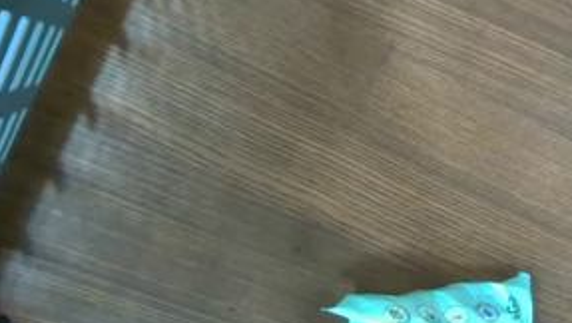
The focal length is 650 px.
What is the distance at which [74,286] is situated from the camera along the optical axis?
0.341 metres

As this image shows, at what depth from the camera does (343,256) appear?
347 mm

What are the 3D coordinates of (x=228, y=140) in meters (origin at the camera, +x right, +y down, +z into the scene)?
(-0.029, -0.011, 0.338)

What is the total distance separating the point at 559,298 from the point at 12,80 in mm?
297

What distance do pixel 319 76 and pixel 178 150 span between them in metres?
0.082

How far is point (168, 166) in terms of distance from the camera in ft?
1.107

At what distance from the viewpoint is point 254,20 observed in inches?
13.08

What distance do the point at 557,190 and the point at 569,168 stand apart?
0.55 inches

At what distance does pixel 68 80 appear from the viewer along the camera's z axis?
0.331 meters

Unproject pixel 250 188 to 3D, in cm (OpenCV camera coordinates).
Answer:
(-1.8, 1.4, 34.1)

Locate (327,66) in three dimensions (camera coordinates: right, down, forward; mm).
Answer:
(22, -50, 337)

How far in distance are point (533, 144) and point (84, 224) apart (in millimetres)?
240

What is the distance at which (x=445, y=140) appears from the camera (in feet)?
1.130

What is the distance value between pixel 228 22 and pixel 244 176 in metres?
0.079

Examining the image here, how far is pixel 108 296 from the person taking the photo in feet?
1.123

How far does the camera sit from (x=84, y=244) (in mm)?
339

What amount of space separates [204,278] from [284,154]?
2.98 inches

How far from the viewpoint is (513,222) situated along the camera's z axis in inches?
13.82
